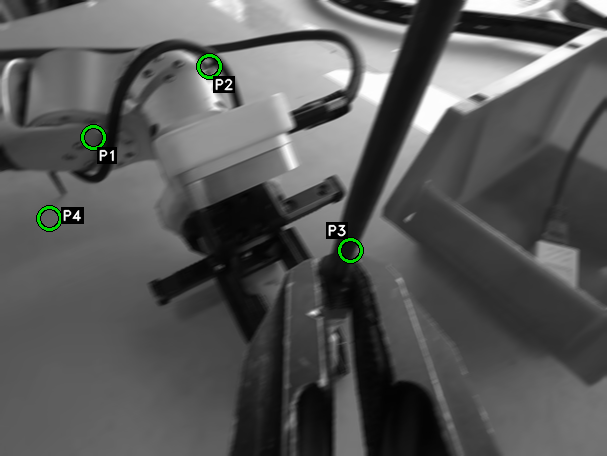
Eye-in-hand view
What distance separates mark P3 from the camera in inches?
3.2

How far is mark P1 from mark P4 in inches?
3.7

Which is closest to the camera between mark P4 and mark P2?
mark P2

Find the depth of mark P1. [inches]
8.2

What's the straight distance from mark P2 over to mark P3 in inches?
6.9

